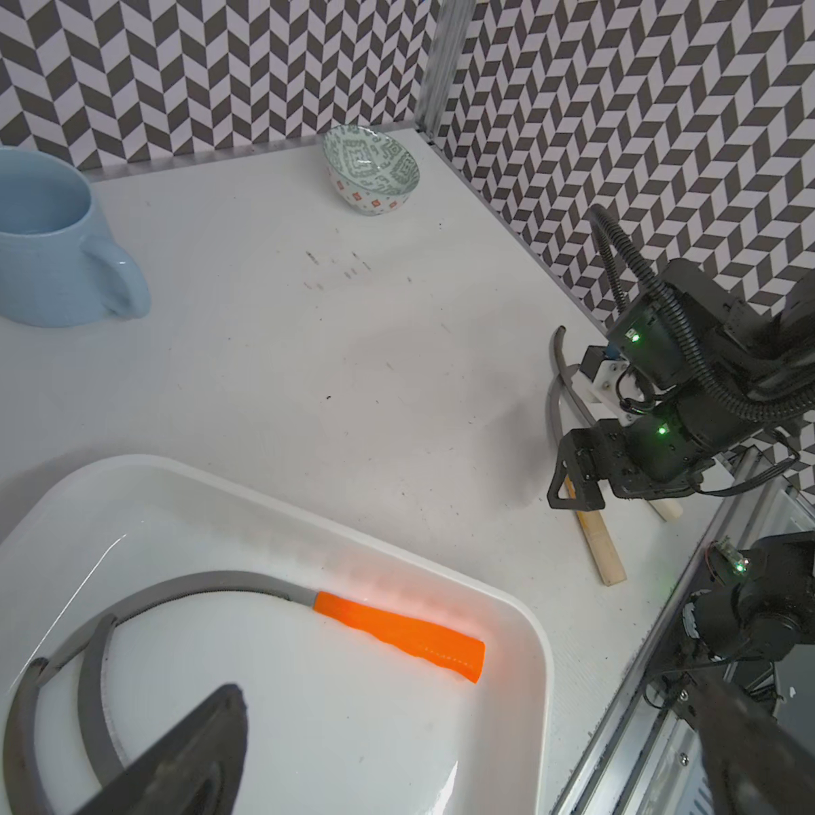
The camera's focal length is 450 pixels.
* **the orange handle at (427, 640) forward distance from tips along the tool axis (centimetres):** 20.0
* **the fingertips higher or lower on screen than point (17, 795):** higher
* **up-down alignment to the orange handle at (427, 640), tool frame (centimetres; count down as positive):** 22.3
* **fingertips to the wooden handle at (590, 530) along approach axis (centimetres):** 32.7
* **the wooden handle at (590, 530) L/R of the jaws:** right
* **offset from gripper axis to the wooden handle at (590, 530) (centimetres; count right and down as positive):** (15.1, 21.7)
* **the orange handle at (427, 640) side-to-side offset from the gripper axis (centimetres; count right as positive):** -1.7
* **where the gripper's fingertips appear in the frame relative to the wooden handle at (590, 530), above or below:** below
